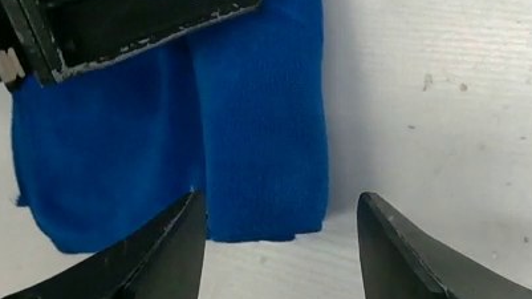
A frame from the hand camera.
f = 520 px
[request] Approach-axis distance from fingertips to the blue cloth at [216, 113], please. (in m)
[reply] 0.057 meters
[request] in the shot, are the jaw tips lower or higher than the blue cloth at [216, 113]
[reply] lower
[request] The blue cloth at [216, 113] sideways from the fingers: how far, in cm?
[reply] 2.5 centimeters to the left
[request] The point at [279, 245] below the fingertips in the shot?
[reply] yes
